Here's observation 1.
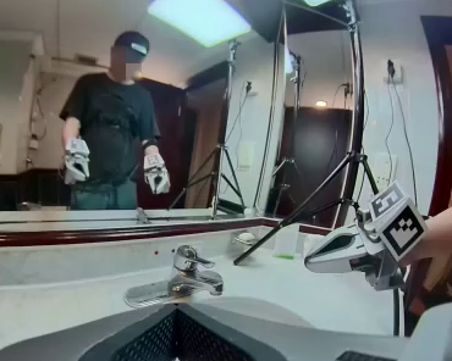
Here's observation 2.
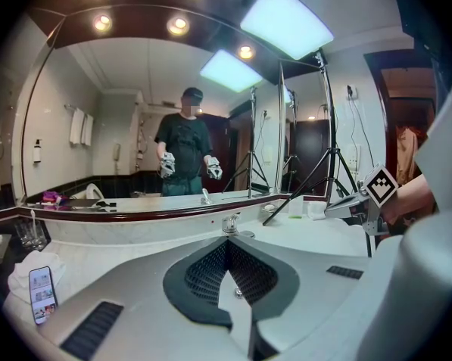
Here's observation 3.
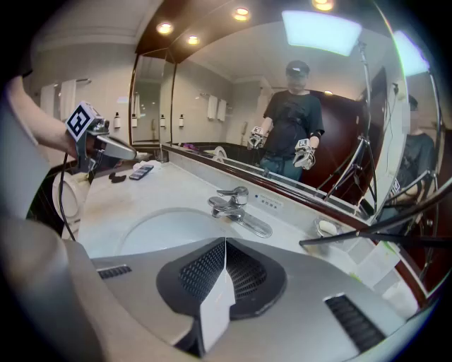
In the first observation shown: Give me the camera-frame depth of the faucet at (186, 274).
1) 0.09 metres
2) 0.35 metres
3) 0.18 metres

2

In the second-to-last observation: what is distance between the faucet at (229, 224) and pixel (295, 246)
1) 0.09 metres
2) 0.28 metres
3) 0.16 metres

2

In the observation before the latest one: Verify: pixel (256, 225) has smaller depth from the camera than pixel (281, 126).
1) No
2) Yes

2

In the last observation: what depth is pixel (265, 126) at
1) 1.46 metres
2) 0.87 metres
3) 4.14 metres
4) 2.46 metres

2

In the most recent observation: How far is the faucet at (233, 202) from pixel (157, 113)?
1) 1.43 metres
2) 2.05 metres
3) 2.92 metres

1

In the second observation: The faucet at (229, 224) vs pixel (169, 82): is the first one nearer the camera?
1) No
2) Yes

2

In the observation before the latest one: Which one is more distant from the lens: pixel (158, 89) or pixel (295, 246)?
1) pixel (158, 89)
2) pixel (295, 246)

1

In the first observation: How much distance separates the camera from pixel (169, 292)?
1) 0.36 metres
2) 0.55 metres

1

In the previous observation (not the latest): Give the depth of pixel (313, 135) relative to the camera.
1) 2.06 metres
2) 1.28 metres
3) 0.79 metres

3

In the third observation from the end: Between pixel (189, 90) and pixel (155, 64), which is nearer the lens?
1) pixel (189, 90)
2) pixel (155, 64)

2

